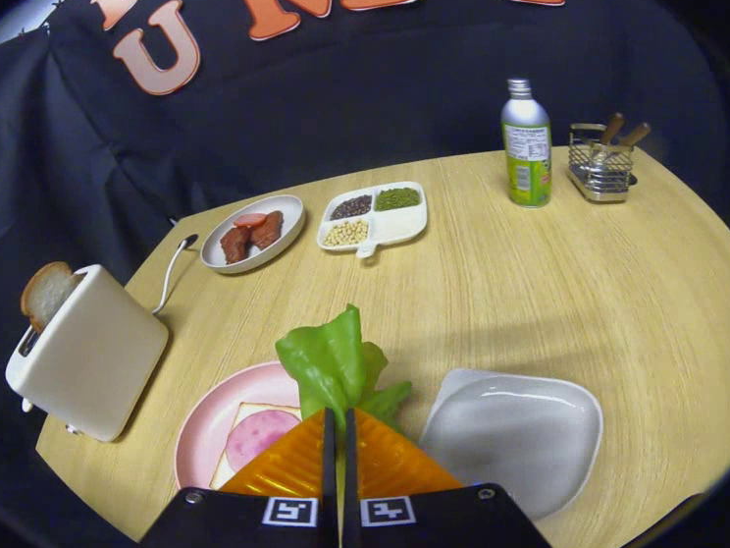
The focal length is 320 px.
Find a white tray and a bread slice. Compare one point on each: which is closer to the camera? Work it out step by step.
White tray: pixel (395, 225), depth ≈ 42.1 cm
Bread slice: pixel (247, 409), depth ≈ 25.6 cm
Compare the depths: 25.6 < 42.1
Answer: bread slice
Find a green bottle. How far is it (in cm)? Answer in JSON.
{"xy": [526, 122], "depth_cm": 29.0}
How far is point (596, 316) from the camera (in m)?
0.234
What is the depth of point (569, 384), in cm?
18.9
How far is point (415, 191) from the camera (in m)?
0.473
